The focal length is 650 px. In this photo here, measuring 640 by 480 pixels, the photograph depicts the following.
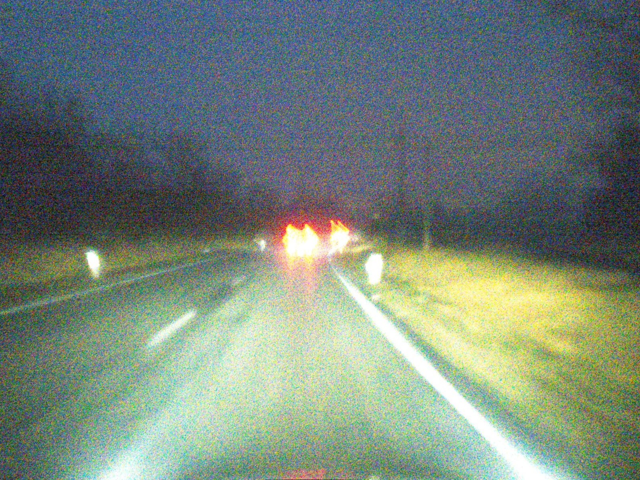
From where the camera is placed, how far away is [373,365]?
798 cm

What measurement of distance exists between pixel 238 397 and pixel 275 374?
42.8 inches

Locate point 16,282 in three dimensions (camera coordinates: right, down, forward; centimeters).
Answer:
(-973, 130, 2048)

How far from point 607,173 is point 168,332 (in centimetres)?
2879

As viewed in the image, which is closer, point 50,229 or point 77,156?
point 50,229

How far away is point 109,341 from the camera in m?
9.39

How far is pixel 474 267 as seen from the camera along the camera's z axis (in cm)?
2174

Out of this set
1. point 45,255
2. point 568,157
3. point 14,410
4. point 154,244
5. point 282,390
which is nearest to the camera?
point 14,410

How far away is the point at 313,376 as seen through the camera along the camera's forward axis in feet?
23.5

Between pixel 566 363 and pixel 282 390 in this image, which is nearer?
pixel 282 390

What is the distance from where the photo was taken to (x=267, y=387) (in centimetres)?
663

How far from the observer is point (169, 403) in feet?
19.9

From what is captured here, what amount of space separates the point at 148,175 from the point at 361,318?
3683cm

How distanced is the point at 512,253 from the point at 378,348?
13167mm

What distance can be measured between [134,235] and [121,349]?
33.8m

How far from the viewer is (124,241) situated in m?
38.1

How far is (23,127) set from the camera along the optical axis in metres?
37.2

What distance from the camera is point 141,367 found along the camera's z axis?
774 cm

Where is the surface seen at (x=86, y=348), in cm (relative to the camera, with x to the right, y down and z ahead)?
(-310, 137, 850)

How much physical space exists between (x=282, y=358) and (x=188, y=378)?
1534 millimetres

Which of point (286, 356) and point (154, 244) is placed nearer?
point (286, 356)

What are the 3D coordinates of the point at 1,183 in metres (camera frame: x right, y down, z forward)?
(-15.36, -2.60, 30.75)

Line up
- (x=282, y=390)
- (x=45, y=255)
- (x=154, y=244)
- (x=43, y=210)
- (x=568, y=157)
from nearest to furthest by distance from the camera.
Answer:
1. (x=282, y=390)
2. (x=45, y=255)
3. (x=43, y=210)
4. (x=568, y=157)
5. (x=154, y=244)
